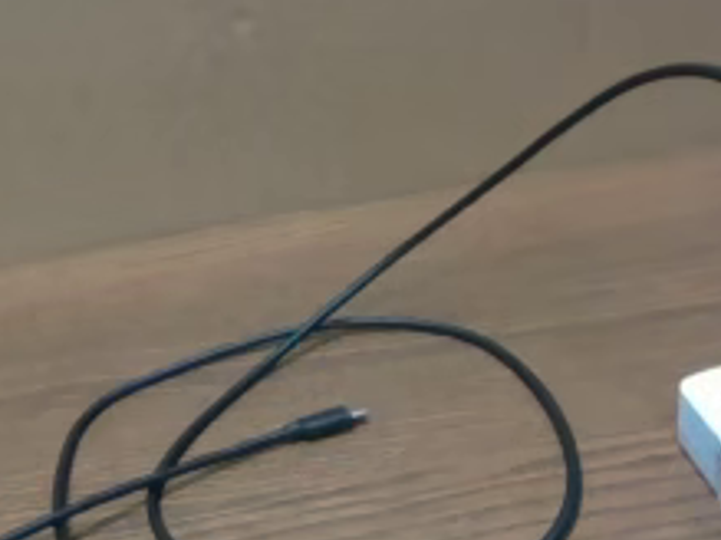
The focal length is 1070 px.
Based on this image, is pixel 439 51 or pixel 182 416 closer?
pixel 182 416

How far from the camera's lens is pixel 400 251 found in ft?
1.727

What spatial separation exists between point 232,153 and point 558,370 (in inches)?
9.51

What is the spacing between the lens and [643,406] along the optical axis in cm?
42.3

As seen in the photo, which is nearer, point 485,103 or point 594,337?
point 594,337

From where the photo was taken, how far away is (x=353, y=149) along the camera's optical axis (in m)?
0.617

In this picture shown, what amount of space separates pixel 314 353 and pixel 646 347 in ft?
0.443

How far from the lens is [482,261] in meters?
0.543

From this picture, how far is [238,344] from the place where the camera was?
494 mm

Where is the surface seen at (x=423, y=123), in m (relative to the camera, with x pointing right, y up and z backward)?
(0.031, 0.080, -0.616)

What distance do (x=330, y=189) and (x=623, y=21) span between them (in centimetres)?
17.5

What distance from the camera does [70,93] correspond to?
58.1 centimetres

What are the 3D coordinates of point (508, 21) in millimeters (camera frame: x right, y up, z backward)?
(74, 131, -600)

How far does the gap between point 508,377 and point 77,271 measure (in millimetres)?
261

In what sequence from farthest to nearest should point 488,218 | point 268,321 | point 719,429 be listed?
point 488,218
point 268,321
point 719,429

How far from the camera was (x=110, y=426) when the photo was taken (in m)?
0.445

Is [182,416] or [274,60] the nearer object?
[182,416]

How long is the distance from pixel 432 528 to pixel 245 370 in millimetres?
136

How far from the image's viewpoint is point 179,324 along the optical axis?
0.522 metres

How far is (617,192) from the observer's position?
593 millimetres

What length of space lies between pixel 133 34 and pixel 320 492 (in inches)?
11.67

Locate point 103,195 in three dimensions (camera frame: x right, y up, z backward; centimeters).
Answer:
(-14.9, 4.3, -60.8)

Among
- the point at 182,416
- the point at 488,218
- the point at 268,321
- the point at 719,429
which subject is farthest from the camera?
the point at 488,218
